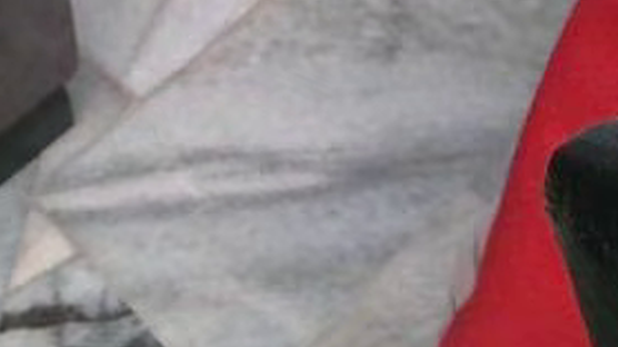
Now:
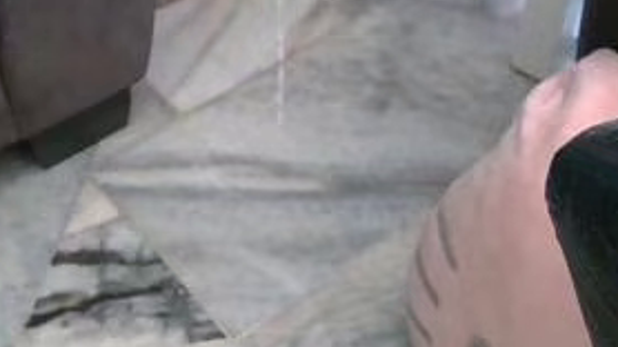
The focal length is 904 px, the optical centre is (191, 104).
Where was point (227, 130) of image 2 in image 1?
[198, 113]
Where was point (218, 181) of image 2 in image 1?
[192, 188]
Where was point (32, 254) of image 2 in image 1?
out of view
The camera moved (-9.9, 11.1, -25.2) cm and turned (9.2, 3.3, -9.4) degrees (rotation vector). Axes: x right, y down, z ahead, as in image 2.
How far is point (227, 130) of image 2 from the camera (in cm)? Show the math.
In image 1: (198, 113)
Lens distortion: small
Without the rotation = (198, 113) rotated by (-9.2, -3.3, 9.4) degrees = (132, 256)
Parallax in y = 256 - 130 = 126 px
Pixels from centre = 256 - 104 = 152 px
Depth = (focal length * move down - pixels from centre * move ahead) / parallax = (904 * 11.1 - 152 * (-25.2)) / 126 = (10034.4 - (-3830.4)) / 126 = 13864.8 / 126 = 110.0 cm
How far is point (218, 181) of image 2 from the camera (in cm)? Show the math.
In image 1: (192, 188)
Lens distortion: small
Without the rotation = (192, 188) rotated by (-9.2, -3.3, 9.4) degrees = (113, 332)
Parallax in y = 332 - 181 = 151 px
Pixels from centre = 332 - 104 = 228 px
Depth = (focal length * move down - pixels from centre * move ahead) / parallax = (904 * 11.1 - 228 * (-25.2)) / 151 = (10034.4 - (-5745.6)) / 151 = 15780 / 151 = 104.5 cm
